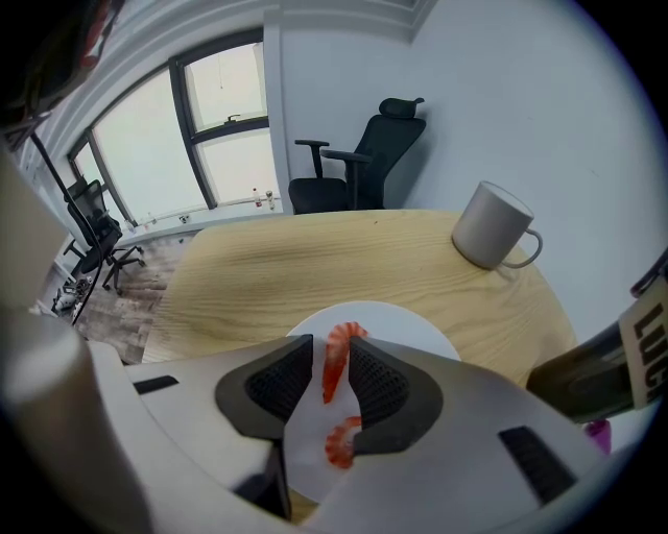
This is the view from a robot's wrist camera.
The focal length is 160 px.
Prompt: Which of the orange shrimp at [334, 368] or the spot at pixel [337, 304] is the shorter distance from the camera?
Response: the orange shrimp at [334, 368]

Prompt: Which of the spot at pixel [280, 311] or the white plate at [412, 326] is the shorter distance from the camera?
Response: the white plate at [412, 326]

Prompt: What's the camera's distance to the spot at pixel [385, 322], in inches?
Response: roughly 4.8 inches

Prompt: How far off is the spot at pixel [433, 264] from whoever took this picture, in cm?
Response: roughly 18.4 centimetres

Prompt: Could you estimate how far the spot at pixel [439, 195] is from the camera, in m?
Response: roughly 0.790 metres

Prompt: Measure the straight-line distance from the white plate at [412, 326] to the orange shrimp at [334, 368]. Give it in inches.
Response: roughly 2.9 inches

